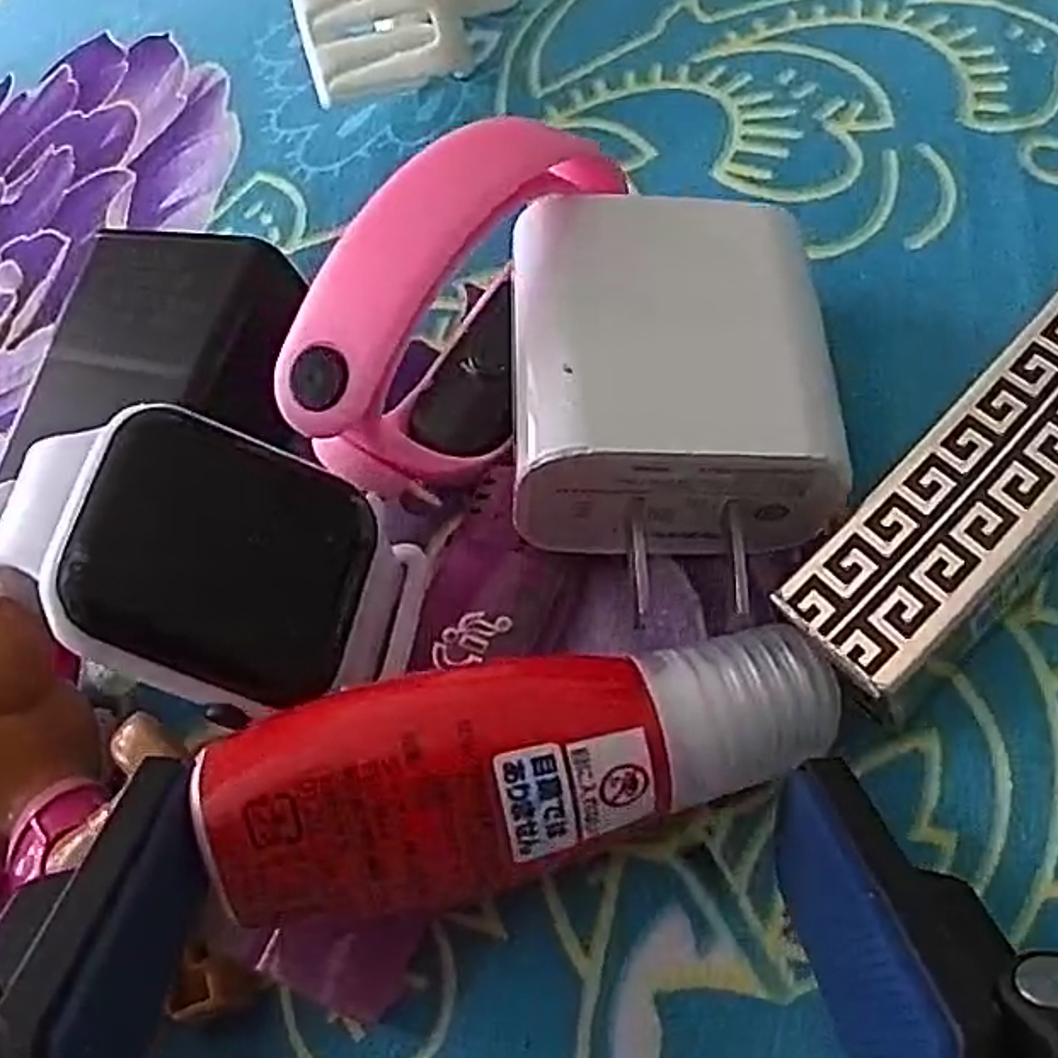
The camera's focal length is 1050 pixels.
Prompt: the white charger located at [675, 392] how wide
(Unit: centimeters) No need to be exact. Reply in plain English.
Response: The real width of the white charger located at [675, 392] is roughly 4 cm.

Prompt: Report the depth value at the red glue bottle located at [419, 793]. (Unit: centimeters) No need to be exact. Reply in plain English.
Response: In this image, the depth of the red glue bottle located at [419, 793] is roughly 11 cm.

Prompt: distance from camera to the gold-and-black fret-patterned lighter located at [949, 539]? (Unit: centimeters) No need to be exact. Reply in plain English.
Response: The gold-and-black fret-patterned lighter located at [949, 539] sits 11 cm from the camera.

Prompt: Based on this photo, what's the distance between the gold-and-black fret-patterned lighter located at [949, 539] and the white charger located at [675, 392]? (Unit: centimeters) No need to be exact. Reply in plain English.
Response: The distance from the gold-and-black fret-patterned lighter located at [949, 539] to the white charger located at [675, 392] is 4 cm.

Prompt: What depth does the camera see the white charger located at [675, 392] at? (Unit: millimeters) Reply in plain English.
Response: The white charger located at [675, 392] has a depth from the camera of 124 mm.

